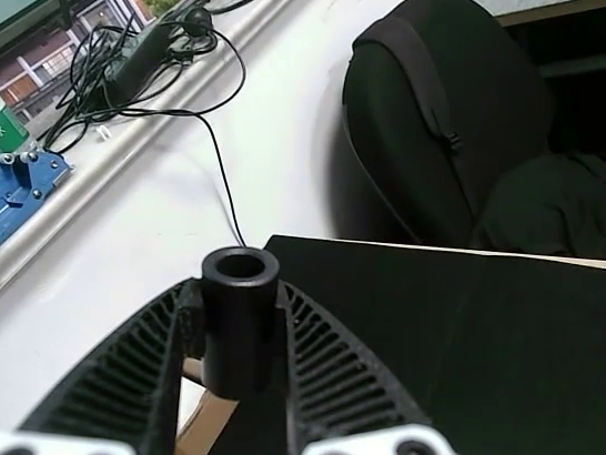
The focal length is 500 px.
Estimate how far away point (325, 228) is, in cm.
83.8
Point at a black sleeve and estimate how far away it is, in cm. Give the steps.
Position in the image: (241, 336)
Edge pixels: (240, 246), (240, 398)
Apparent span = 398 - 246 = 152 px
Real span: about 4.1 cm
Depth = focal length * real span / apparent span = 500 * 4.1 / 152 = 13.5 cm
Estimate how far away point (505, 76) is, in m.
0.83
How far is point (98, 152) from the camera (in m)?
0.51
